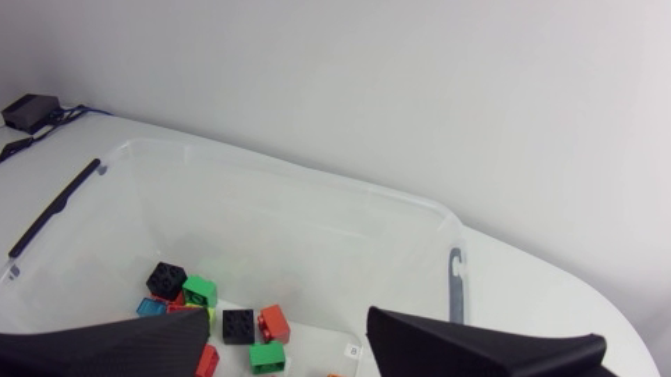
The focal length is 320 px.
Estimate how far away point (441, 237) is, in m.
0.203
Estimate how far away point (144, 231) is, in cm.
28.6
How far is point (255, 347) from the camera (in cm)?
27.7
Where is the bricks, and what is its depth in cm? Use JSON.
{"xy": [274, 323], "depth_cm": 29.5}
